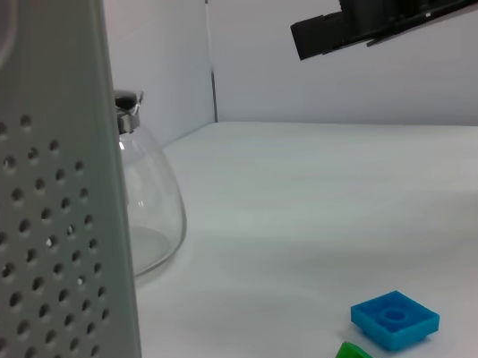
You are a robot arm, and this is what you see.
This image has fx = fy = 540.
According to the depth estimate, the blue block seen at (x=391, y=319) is 283 mm from the camera.
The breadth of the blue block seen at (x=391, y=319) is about 35 mm.
